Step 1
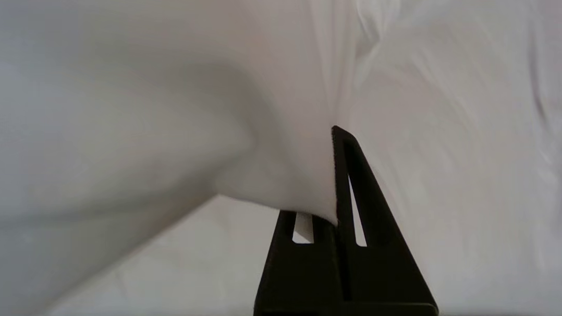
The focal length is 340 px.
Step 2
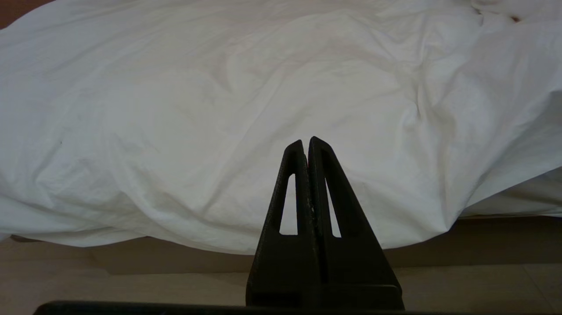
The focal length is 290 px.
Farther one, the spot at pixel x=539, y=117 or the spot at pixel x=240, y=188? The spot at pixel x=240, y=188
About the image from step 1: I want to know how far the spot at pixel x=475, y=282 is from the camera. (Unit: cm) 51 cm
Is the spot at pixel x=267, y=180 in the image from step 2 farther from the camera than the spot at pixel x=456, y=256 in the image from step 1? No
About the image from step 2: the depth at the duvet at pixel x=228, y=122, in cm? 42 cm
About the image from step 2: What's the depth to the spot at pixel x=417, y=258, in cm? 78 cm
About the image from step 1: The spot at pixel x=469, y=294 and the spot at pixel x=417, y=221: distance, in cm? 18 cm
